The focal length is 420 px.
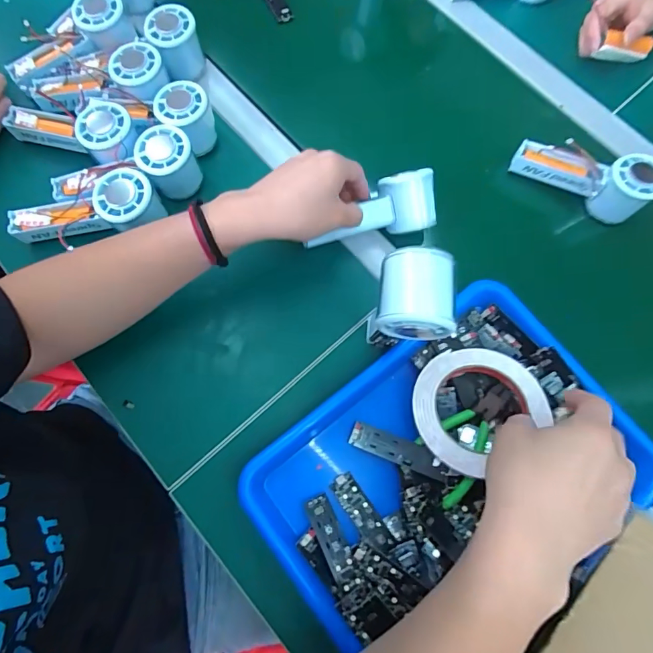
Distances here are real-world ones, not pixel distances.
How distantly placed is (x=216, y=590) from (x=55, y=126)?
56.2 centimetres

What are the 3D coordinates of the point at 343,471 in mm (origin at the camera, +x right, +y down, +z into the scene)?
(14, 136, 400)

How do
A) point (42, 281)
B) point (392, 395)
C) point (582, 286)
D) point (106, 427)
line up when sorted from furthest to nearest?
point (582, 286), point (106, 427), point (392, 395), point (42, 281)

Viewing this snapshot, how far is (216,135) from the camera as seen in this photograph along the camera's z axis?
1.557 ft

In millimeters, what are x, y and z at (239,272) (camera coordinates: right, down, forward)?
(-96, -58, 442)

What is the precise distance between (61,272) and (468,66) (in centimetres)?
65.9

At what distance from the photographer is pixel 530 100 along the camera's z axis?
61.9 centimetres

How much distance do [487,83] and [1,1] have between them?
2.275 feet

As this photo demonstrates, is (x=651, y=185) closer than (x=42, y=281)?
No

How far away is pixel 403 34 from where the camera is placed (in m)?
0.681

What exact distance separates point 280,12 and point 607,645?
71.7 centimetres

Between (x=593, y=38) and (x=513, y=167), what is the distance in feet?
0.614

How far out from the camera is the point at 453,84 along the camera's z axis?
71.5 centimetres

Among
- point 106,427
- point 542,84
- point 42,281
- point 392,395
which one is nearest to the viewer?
point 42,281

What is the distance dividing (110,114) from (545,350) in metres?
0.504

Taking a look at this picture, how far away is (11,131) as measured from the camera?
1.431 feet

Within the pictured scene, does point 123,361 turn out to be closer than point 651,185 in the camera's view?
Yes

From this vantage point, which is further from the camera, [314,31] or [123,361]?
[314,31]

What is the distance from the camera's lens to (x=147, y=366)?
1.344 feet

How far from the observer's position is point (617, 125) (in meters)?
0.572

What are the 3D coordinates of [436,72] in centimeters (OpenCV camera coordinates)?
(18.4, -43.4, 70.9)

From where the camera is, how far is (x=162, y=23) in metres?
0.448

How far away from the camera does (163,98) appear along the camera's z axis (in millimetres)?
423
